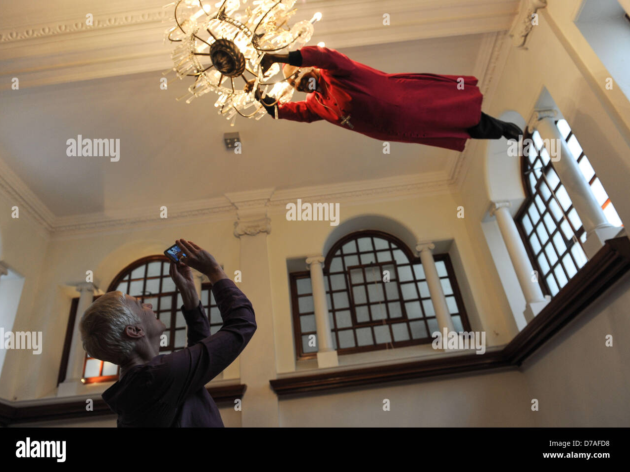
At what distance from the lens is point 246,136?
21.4 feet

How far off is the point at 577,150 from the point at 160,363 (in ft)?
16.2

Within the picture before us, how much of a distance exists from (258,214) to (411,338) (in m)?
3.00

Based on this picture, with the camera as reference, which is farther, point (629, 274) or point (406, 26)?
point (406, 26)

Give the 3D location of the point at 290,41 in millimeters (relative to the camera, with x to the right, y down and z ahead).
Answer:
(-174, -1392, 3341)

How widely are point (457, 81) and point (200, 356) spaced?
265cm

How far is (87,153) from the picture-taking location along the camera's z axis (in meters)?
6.32

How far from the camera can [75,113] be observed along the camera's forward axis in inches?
230

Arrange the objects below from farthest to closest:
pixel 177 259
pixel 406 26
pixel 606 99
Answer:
pixel 406 26, pixel 606 99, pixel 177 259

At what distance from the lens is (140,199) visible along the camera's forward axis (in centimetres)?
744

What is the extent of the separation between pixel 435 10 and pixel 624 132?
2463 millimetres

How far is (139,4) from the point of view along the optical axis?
16.0 ft

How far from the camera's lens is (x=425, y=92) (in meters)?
3.24

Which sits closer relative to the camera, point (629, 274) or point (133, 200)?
point (629, 274)

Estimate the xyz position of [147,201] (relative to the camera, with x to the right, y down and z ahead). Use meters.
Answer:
(-2.69, -0.55, 7.49)

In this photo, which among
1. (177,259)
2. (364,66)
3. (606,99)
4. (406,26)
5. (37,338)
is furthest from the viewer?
(37,338)

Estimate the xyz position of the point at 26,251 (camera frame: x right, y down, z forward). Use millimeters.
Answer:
(-4299, 229, 6936)

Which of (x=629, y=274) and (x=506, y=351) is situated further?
(x=506, y=351)

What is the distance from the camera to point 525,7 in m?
4.78

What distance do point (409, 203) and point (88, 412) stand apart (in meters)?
5.39

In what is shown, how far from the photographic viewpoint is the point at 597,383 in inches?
174

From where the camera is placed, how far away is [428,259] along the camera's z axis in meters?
6.95

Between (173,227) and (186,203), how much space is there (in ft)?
1.44
